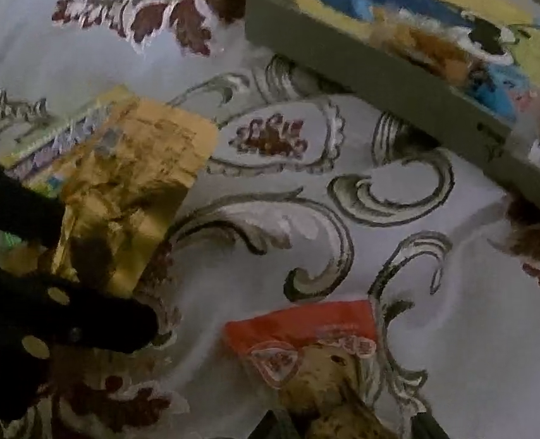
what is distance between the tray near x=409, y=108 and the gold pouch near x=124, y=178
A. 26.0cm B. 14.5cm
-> B
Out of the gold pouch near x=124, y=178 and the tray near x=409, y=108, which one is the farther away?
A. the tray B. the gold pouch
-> A
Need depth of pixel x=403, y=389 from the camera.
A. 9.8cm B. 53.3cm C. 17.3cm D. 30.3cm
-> C
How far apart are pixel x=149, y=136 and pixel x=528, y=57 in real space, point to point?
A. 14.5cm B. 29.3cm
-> B
